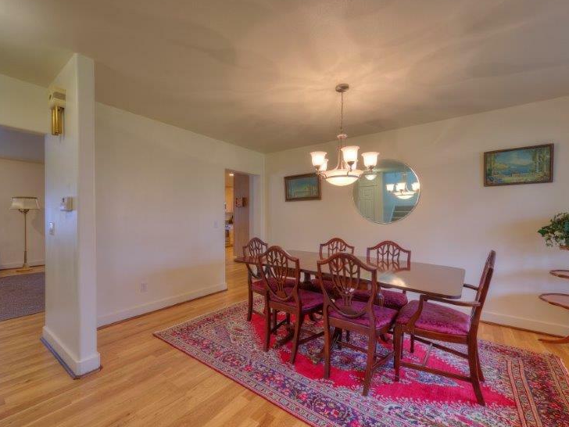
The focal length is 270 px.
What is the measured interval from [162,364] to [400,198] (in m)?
3.32

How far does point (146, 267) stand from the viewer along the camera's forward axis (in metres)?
3.19

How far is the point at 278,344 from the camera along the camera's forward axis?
8.02 ft

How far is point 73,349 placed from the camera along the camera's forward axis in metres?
2.02

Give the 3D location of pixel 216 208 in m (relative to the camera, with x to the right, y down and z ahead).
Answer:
(-1.06, -0.07, 4.07)

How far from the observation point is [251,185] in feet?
16.6

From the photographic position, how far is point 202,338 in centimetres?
253

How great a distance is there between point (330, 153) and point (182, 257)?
2.70 metres

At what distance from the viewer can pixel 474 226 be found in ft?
10.6

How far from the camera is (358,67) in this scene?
2194 mm

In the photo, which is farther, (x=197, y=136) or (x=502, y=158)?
(x=197, y=136)

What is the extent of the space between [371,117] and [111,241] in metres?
3.34

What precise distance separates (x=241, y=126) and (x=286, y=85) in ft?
3.95

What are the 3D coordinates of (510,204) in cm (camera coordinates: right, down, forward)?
(246, -9, 305)

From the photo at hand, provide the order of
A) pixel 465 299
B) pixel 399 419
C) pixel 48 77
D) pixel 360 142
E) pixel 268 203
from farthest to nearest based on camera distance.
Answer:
pixel 268 203, pixel 360 142, pixel 465 299, pixel 48 77, pixel 399 419

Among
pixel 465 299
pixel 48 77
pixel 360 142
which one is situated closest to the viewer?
pixel 48 77

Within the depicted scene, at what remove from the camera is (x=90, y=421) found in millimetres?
1513

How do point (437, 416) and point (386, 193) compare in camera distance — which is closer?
point (437, 416)

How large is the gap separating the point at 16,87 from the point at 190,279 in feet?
8.80

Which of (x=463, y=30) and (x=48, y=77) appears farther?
(x=48, y=77)

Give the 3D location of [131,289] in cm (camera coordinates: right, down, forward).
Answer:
(-181, 90, 303)

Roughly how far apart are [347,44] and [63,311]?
307 cm

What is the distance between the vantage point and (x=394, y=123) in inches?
137
